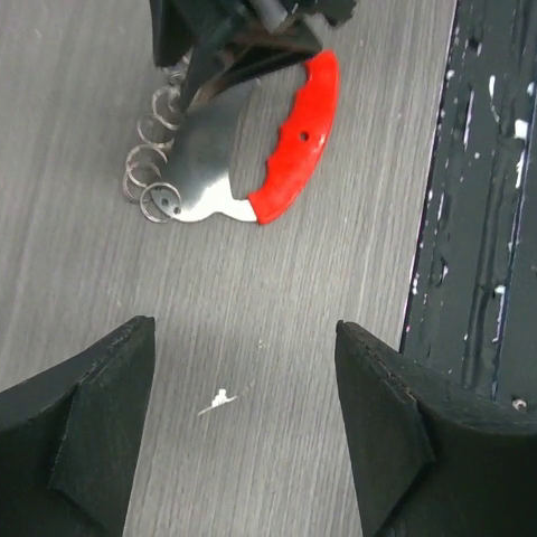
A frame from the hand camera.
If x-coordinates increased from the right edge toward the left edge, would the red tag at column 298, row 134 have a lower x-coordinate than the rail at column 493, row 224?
No.
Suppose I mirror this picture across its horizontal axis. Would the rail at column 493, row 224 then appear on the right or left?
Right.
